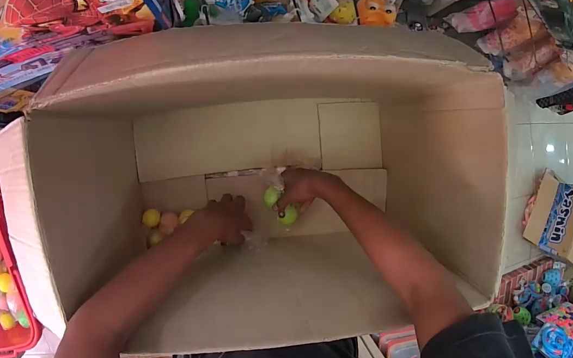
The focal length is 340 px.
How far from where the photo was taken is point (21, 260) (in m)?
0.317

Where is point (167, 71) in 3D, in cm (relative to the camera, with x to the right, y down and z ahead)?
(-10.1, -9.7, 27.2)

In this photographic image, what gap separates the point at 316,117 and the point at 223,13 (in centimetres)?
27.5

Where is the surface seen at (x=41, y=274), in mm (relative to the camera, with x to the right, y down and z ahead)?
(-266, 96, 282)

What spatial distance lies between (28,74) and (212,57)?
1.070 ft

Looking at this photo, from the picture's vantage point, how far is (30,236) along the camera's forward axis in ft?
0.909

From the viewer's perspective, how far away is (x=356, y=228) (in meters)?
0.422

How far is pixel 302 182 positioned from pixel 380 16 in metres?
0.487

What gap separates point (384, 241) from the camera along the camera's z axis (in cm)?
37.9

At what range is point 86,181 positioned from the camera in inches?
17.60

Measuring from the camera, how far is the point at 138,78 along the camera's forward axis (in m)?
0.268

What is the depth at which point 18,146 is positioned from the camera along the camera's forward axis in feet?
0.860

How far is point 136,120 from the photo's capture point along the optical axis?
0.610 m

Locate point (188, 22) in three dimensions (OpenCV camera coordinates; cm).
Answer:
(-18.2, -31.4, 58.9)

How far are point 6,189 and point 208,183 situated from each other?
1.296ft

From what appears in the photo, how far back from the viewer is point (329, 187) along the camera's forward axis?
0.490m
